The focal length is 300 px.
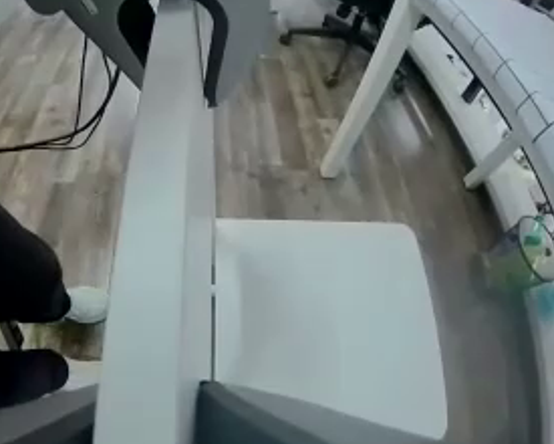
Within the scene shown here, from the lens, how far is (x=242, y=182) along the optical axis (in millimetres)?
1123

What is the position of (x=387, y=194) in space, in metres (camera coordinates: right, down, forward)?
(0.437, -0.106, 1.244)

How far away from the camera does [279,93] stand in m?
1.408

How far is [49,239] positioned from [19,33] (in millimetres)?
1747

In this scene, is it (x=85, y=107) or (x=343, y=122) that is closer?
(x=343, y=122)

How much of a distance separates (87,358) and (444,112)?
1.962 metres

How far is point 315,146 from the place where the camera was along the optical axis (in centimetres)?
128.6

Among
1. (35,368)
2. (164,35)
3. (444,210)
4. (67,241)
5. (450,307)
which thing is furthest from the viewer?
(444,210)

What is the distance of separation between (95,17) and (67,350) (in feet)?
2.972

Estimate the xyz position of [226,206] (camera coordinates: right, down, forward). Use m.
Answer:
(-0.172, -0.054, 1.062)

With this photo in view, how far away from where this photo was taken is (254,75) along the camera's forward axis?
1.448 m

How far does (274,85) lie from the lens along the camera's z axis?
1436 mm

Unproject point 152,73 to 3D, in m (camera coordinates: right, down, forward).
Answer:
(-0.047, -0.061, 0.109)

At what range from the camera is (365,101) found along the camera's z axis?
0.891 m

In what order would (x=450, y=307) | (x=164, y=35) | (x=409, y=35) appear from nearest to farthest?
(x=164, y=35) → (x=409, y=35) → (x=450, y=307)

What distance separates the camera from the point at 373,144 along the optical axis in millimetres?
1365

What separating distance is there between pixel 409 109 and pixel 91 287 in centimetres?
163.8

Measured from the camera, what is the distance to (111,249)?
0.887 metres

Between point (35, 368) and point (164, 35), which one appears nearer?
point (164, 35)

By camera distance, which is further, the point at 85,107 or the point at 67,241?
the point at 85,107

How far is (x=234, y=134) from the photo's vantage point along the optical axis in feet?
4.030

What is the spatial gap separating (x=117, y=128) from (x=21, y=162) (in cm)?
44.3

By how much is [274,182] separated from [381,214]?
0.419 m
